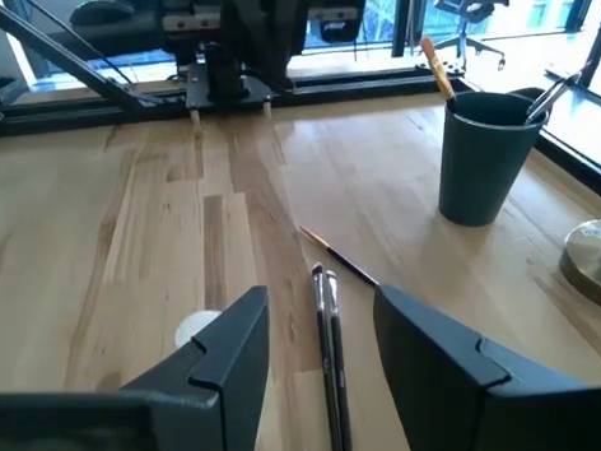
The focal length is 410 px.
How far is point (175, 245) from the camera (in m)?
0.388
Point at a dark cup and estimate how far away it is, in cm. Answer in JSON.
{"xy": [489, 139], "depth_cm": 32.7}
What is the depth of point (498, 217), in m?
0.405
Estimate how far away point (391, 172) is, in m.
0.476
